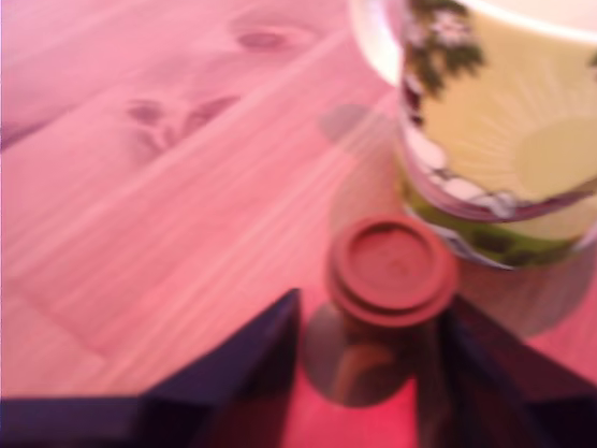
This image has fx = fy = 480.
### I'm trying to figure out if the table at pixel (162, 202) or the dark brown coffee capsule is closer to the camera. Which?
the dark brown coffee capsule

### 2cm wide hole, the dark brown coffee capsule pass or not
no

### From where this photo was taken, how far away is the yellow-green coffee cup?
roughly 11.0cm

